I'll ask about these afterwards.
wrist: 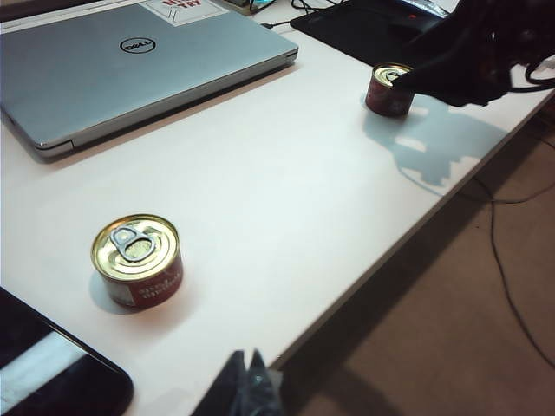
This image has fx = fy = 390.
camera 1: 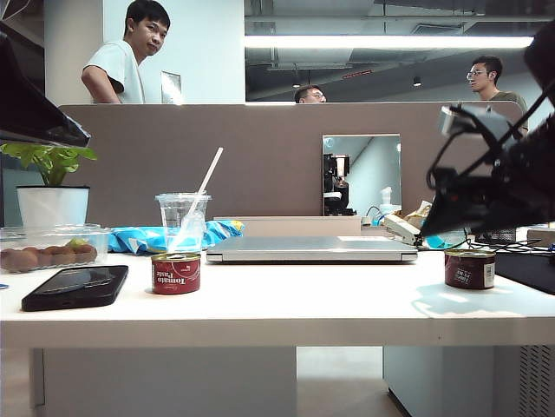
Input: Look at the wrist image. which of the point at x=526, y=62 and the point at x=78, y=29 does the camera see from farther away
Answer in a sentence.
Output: The point at x=78, y=29, it's more distant.
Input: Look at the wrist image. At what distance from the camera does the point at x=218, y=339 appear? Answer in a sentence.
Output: Its depth is about 253 mm.
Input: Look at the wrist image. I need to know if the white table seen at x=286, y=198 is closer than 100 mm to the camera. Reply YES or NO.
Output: NO
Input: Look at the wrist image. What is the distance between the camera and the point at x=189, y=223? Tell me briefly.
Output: Depth: 316 mm.
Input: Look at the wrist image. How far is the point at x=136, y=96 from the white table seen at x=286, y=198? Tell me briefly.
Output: Just about 187 mm.
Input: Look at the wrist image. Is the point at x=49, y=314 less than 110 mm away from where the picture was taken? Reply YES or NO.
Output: NO
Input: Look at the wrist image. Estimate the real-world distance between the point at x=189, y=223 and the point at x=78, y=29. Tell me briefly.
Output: ~327 mm
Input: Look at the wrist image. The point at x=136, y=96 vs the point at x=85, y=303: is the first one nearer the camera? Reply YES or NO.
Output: NO
